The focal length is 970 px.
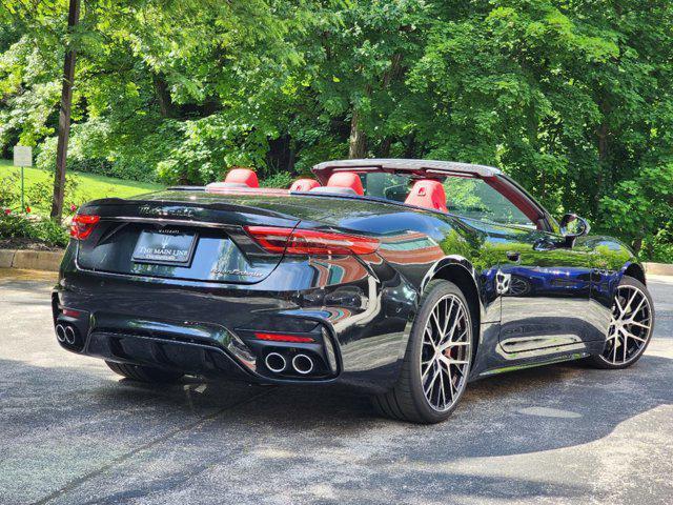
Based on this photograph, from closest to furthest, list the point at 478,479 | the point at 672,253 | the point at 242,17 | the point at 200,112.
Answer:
the point at 478,479, the point at 242,17, the point at 672,253, the point at 200,112

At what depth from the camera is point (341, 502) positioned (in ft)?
11.5

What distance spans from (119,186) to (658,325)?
3689 centimetres

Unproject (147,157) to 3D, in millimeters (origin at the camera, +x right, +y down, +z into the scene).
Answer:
(-5076, -2559, 26125)

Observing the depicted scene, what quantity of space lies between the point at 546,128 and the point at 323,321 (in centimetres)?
2051

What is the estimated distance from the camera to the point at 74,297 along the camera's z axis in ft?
15.7

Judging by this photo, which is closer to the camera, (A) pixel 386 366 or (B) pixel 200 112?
(A) pixel 386 366

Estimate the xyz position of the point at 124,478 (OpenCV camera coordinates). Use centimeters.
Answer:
(-81, 86, 371)

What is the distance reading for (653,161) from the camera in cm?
2281

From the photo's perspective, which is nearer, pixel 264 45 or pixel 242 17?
pixel 242 17

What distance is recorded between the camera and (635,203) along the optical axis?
22.5m

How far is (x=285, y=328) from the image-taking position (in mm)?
4262

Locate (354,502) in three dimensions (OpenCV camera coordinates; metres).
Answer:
(0.07, 0.90, 3.51)

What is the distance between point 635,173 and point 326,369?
20126mm

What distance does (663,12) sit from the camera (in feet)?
73.7

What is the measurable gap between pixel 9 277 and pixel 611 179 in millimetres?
16482

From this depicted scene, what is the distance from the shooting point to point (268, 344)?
4.27 metres

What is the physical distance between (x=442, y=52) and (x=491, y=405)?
15809mm

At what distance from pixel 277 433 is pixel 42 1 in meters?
13.8

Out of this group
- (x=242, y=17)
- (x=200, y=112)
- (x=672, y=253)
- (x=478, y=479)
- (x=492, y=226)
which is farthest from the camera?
(x=200, y=112)

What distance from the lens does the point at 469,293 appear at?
5.21m

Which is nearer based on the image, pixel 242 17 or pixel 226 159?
pixel 242 17

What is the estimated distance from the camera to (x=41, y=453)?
4027 millimetres
